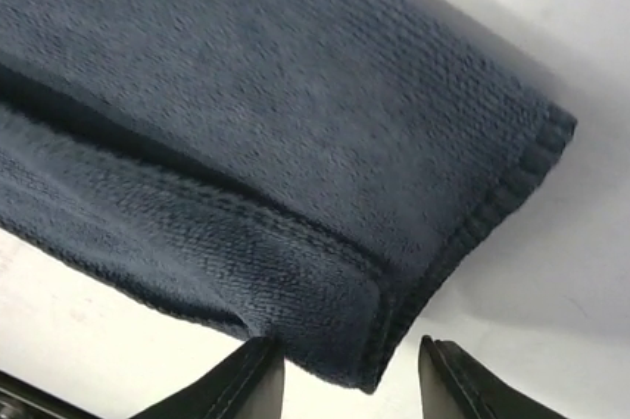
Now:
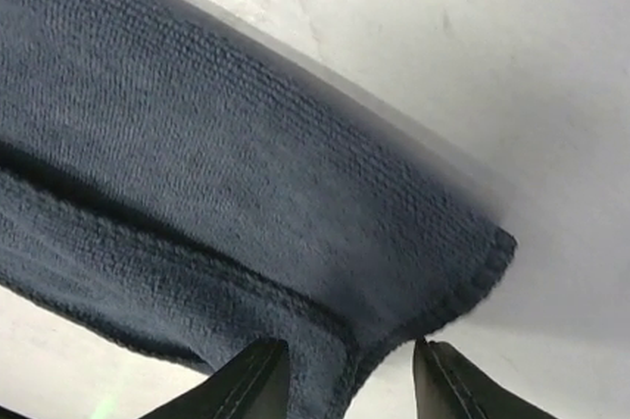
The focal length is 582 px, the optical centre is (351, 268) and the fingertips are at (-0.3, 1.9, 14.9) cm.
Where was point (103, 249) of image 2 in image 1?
[107, 185]
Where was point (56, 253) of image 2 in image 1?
[68, 195]
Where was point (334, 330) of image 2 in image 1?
[367, 268]
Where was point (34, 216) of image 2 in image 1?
[35, 152]
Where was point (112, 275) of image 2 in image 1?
[120, 214]
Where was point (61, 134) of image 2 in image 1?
[65, 42]
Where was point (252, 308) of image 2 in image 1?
[274, 246]
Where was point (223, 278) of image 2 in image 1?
[239, 214]
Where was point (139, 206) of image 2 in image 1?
[149, 127]
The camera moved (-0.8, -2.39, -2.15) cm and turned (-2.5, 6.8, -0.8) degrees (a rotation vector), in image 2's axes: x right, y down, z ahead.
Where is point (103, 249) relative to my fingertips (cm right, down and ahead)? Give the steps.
Same point in image 1: (107, 185)
Lens distortion: small
Corrected for the turn = (107, 185) rotated by (2.5, -6.8, 0.8) degrees = (20, 149)
Disparity in y = 149 - 249 = -100 px
Pixels from centre = 149 - 268 = -119 px
Depth = (focal length * move down - pixels from centre * move ahead) / disparity = (582 * (-2.39) - (-119) * (-2.15)) / (-100) = (-1390.98 - 255.85) / (-100) = -1646.83 / (-100) = 16.5 cm
Right of the camera = (x - centre x) * depth / focal length = (103 - 351) * 16.5 / 582 = -7.0 cm
Down from the camera = (y - centre y) * depth / focal length = (249 - 268) * 16.5 / 582 = -0.5 cm
Offset = (right, down, depth) - fingertips = (-7.0, -0.5, 16.5) - (-0.3, 1.9, 14.9) = (-6.7, -2.4, 1.6) cm
Between the fingers? no
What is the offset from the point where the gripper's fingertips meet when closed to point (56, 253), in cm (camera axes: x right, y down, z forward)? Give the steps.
Same point in image 1: (68, 195)
Lens distortion: small
Corrected for the turn = (68, 195) rotated by (2.5, -6.8, 0.8) degrees = (-24, 158)
Disparity in y = 158 - 253 = -95 px
Pixels from centre = 158 - 268 = -110 px
Depth = (focal length * move down - pixels from centre * move ahead) / disparity = (582 * (-2.39) - (-110) * (-2.15)) / (-95) = (-1390.98 - 236.5) / (-95) = -1627.48 / (-95) = 17.1 cm
Right of the camera = (x - centre x) * depth / focal length = (56 - 351) * 17.1 / 582 = -8.7 cm
Down from the camera = (y - centre y) * depth / focal length = (253 - 268) * 17.1 / 582 = -0.4 cm
Offset = (right, down, depth) - fingertips = (-8.7, -0.4, 17.1) - (-0.3, 1.9, 14.9) = (-8.4, -2.3, 2.2) cm
Between the fingers? no
